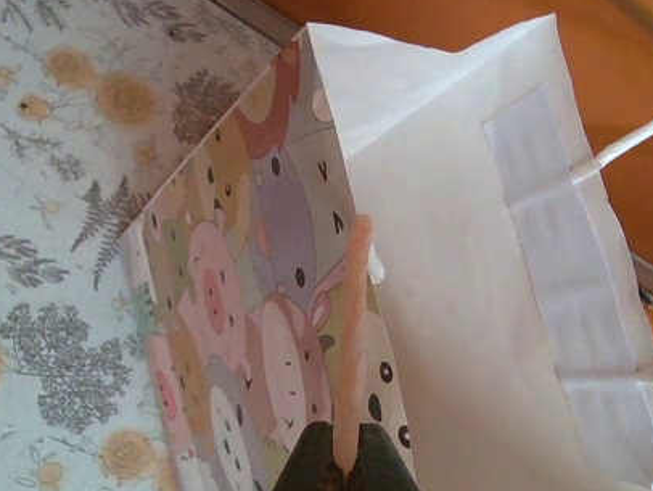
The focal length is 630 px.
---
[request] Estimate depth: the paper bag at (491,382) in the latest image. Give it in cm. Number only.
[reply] 28
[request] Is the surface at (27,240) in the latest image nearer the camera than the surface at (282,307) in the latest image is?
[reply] No
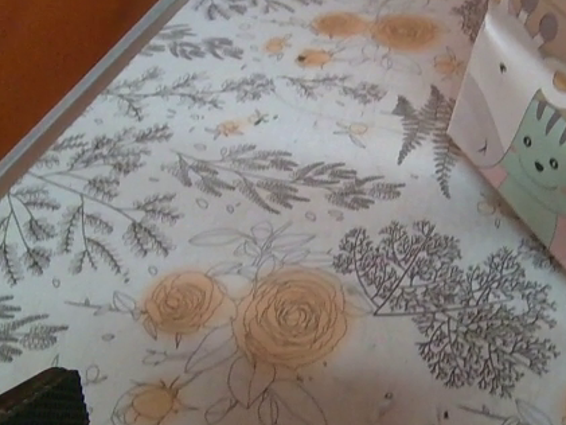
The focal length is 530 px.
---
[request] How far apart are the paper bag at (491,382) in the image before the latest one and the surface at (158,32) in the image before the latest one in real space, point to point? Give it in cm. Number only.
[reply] 34
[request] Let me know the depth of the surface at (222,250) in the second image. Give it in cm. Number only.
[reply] 21
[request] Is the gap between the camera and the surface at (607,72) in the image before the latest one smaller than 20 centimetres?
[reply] No
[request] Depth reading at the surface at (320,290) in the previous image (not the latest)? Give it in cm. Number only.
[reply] 18
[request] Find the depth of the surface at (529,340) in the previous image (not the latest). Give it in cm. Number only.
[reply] 26
